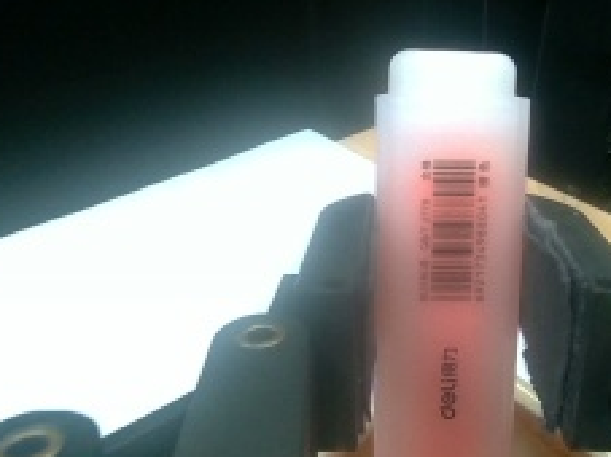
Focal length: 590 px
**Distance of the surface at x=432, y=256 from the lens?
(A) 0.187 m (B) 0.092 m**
(B) 0.092 m

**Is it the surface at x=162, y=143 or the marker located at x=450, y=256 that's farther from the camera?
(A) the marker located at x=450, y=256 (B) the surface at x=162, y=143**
(B) the surface at x=162, y=143

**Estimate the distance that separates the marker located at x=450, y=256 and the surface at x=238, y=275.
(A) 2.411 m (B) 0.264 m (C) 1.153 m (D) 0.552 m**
(B) 0.264 m

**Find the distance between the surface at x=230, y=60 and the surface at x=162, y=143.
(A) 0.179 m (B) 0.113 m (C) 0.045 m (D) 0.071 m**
(A) 0.179 m

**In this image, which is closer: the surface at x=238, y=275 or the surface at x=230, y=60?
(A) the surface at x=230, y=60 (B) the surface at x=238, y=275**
(B) the surface at x=238, y=275

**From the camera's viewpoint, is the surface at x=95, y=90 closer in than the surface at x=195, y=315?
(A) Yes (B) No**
(B) No

